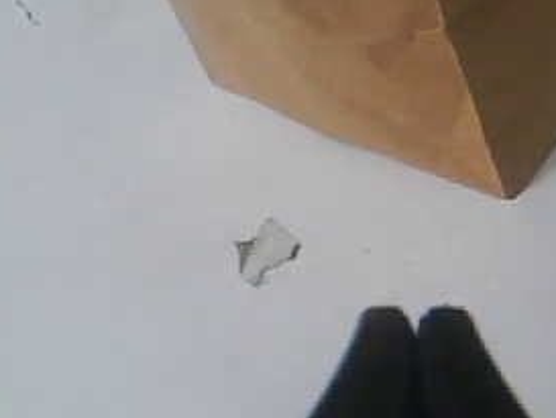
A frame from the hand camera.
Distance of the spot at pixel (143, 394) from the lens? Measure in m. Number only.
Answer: 0.308
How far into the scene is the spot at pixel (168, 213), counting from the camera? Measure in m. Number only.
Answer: 0.355
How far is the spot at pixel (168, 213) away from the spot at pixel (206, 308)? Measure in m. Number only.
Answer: 0.048
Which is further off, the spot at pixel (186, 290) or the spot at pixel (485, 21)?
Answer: spot at pixel (186, 290)
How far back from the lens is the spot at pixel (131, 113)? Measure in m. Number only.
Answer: 0.398
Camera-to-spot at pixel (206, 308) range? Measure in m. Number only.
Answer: 0.320
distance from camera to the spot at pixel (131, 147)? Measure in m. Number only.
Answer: 0.384
